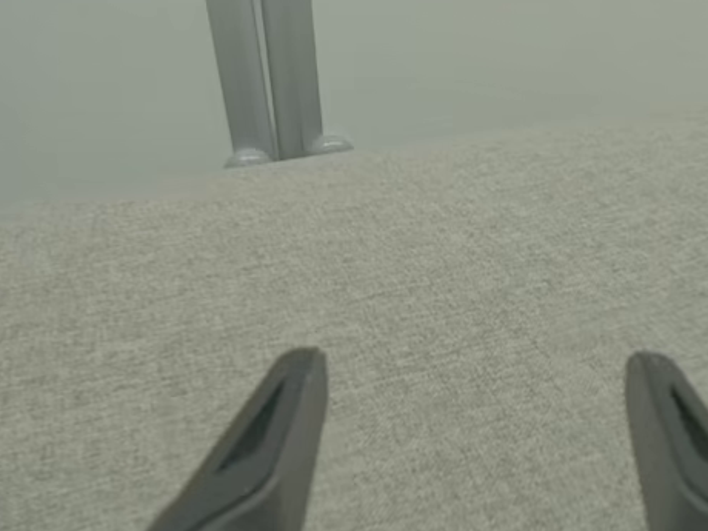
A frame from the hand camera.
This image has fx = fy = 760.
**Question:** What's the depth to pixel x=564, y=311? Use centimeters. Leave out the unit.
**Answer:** 18.3

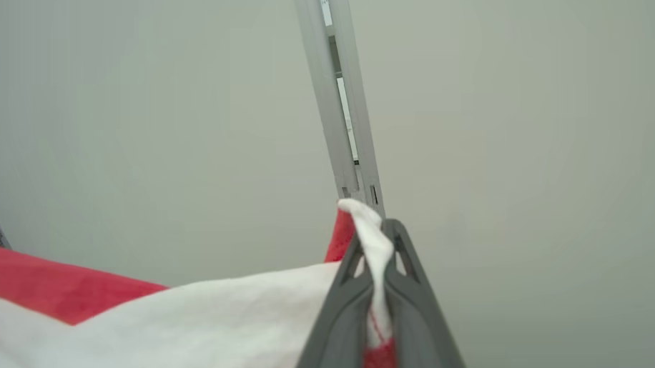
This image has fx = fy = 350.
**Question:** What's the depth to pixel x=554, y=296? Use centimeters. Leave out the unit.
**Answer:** 53.6

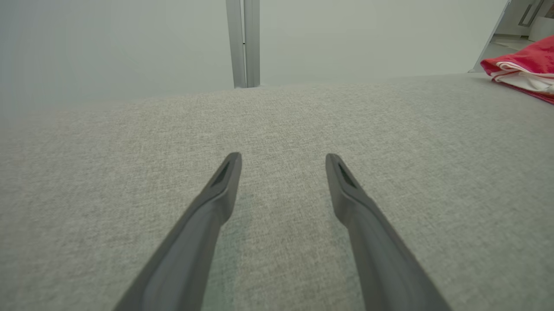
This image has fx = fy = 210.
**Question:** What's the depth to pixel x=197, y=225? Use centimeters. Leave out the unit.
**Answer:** 6.8

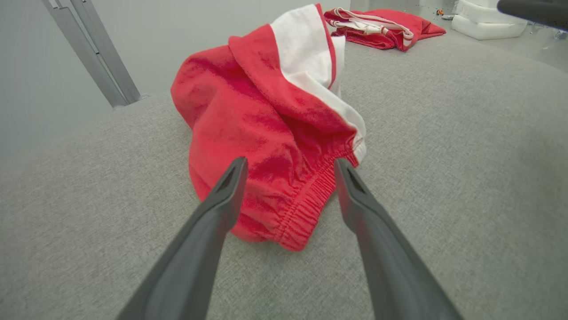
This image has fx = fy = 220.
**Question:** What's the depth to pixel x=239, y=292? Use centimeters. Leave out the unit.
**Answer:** 12.1

